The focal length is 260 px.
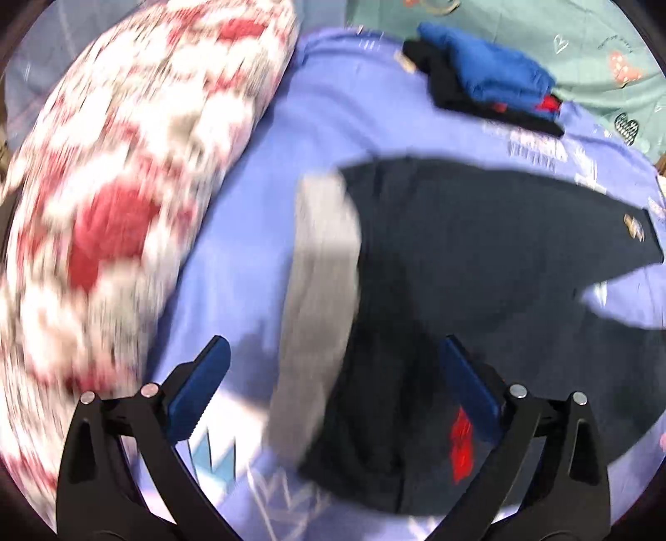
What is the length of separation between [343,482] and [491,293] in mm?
170

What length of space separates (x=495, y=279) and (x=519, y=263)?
3.2 centimetres

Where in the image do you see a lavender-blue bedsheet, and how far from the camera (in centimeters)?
[375,112], 28.0 centimeters

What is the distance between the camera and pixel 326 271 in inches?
7.17

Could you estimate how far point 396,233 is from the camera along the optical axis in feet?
0.640

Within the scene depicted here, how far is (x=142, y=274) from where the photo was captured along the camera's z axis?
14.7 cm

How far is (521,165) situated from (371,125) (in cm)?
20.4

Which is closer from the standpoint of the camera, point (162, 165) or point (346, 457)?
point (346, 457)

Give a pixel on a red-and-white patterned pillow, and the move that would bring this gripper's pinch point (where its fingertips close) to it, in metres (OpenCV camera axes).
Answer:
(117, 200), offset (-0.150, -0.080, -0.003)

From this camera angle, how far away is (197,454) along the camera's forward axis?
130 mm

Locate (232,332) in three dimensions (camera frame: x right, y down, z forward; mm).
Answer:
(-76, 52, 180)

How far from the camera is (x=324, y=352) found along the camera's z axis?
0.160 meters

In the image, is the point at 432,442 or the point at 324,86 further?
the point at 324,86

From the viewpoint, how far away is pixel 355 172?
0.224m

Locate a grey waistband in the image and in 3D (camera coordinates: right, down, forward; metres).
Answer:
(321,283), at (-0.008, 0.013, 0.178)

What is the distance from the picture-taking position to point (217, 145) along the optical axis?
8.03 inches

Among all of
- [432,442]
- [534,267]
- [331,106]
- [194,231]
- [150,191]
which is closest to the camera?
[432,442]

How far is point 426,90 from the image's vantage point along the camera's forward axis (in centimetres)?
29.3

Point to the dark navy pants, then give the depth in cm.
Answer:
(458, 266), 17.8 cm

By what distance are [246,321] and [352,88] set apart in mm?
329

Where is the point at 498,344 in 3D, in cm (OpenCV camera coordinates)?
(12.2, 5.9, 15.3)
